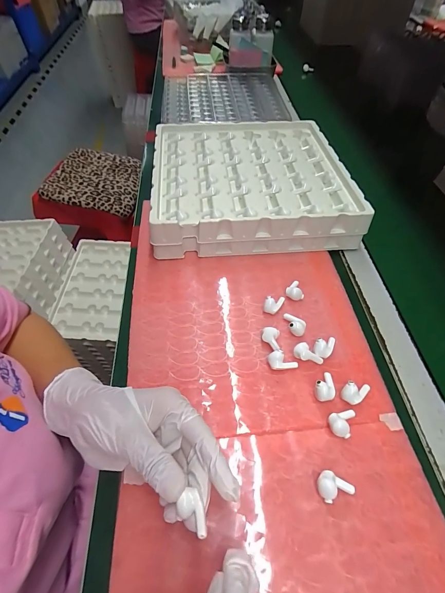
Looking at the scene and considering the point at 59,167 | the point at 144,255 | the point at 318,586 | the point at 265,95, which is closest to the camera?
the point at 318,586

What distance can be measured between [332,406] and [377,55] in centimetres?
103.9

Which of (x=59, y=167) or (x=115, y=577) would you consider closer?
(x=115, y=577)

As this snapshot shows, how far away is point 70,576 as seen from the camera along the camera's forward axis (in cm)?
31.1

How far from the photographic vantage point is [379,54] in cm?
84.4

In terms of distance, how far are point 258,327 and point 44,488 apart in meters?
0.238

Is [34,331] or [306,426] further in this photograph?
[34,331]

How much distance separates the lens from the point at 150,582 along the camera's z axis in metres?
0.213

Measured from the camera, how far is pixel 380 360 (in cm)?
32.2

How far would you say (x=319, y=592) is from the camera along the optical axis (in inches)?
8.26

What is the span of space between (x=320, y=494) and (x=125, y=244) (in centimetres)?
70.1

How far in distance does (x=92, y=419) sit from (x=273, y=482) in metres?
0.157

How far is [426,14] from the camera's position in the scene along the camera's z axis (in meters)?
1.283

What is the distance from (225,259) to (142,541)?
30.5 centimetres

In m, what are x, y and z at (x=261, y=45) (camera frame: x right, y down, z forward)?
(0.093, -0.593, 0.697)

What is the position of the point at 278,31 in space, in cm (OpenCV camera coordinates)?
(20.6, -97.2, 108.1)

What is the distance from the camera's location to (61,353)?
331mm

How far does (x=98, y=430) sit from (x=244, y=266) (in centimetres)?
25.9

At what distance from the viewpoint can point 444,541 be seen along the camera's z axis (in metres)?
0.227

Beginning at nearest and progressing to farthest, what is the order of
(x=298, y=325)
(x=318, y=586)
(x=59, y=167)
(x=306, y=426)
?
(x=318, y=586), (x=306, y=426), (x=298, y=325), (x=59, y=167)

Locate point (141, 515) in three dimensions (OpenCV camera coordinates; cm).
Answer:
(-6.4, 17.4, 23.4)

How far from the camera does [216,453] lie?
21.6 cm

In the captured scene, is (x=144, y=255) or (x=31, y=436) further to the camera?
(x=144, y=255)
